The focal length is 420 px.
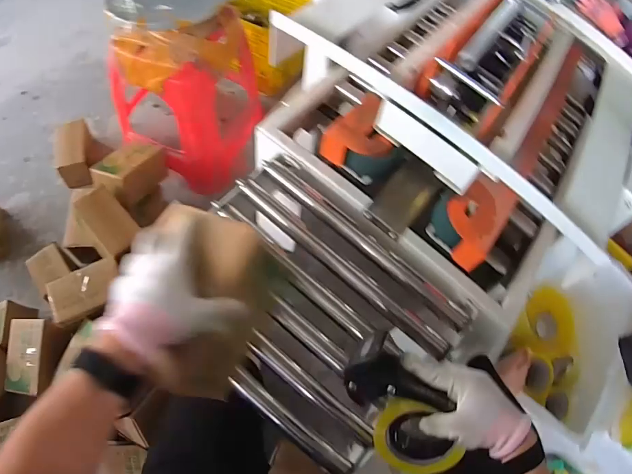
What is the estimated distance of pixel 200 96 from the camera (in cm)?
98.8

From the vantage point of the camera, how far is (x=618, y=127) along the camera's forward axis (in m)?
0.534

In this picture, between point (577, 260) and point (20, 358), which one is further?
point (20, 358)

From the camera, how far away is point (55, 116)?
1.335 meters

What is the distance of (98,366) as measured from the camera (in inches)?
11.49

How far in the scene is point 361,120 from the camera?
2.084ft

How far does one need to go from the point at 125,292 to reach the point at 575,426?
1004 millimetres

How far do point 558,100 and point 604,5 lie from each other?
0.508 meters

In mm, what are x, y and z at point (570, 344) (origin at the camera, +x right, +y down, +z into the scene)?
(782, 336, 1082)

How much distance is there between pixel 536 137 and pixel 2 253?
1.496 meters

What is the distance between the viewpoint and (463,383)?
383mm

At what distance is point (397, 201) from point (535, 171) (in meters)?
0.298

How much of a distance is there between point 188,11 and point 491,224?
2.384 feet

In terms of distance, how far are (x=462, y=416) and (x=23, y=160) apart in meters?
1.528

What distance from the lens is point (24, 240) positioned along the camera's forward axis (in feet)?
3.607

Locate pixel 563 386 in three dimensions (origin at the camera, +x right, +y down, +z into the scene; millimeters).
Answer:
(716, 433, 995)

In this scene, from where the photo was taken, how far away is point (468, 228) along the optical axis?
578mm

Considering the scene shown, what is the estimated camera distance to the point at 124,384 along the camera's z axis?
307 millimetres

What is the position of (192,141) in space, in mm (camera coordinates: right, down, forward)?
(-329, -255, 1071)
